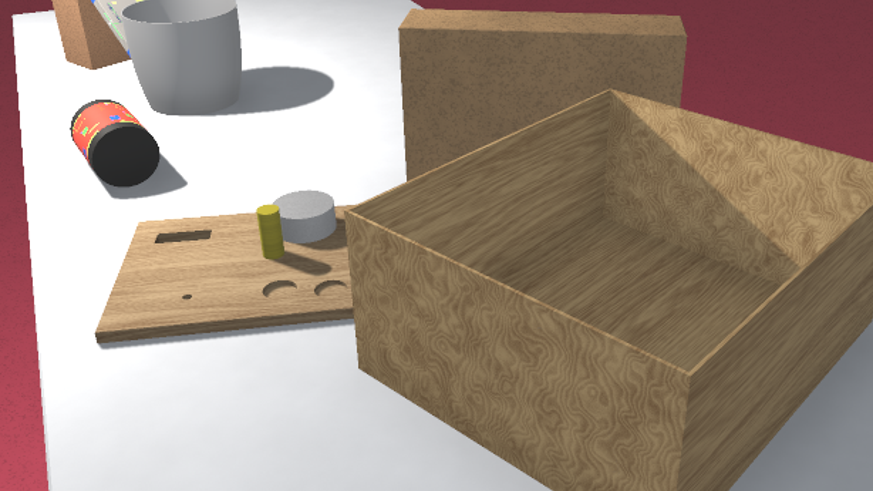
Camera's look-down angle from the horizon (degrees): 30
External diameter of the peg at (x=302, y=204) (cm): 5.3
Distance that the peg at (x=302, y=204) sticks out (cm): 2.3
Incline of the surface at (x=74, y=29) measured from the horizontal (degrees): 90
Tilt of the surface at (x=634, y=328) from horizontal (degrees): 0
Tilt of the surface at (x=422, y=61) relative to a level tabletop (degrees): 90
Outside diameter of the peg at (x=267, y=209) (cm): 1.8
